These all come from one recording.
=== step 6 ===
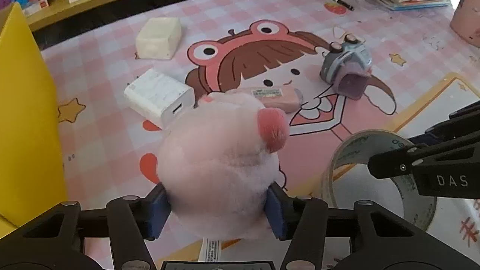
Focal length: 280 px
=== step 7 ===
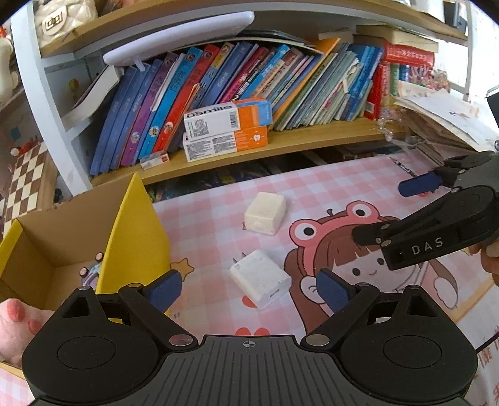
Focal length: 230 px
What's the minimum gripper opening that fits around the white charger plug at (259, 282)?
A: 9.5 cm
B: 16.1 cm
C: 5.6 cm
C
